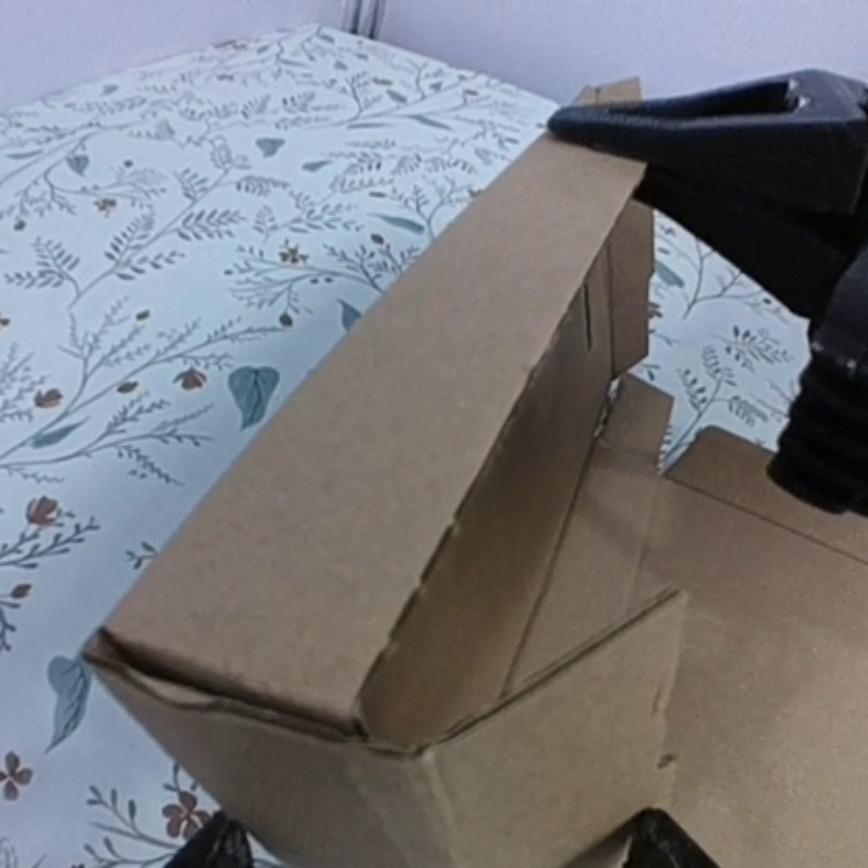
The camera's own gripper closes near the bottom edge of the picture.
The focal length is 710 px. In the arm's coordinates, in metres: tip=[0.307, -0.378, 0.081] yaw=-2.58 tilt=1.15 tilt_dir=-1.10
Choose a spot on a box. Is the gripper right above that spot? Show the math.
Box: at (392, 605)
Spot straight below the gripper: (441, 851)
Offset right in the picture: about -0.013 m
Offset up in the picture: about 0.013 m
Picture right, in the arm's axes = (cos(yaw), sin(yaw)) = (cos(-2.58), sin(-2.58)) = (-0.846, -0.533)
Picture up, in the arm's axes = (-sin(yaw), cos(yaw)) = (0.533, -0.846)
Move = offset right * picture right + offset up * picture up = -0.013 * (-0.846, -0.533) + 0.013 * (0.533, -0.846) = (0.018, -0.004) m
Goal = tip + move = (0.307, -0.378) + (0.018, -0.004) = (0.325, -0.382) m
Length of the move = sqrt(0.018^2 + (-0.004)^2) = 0.018 m
Lined up (within 0.02 m)? 0.018 < 0.02, so yes
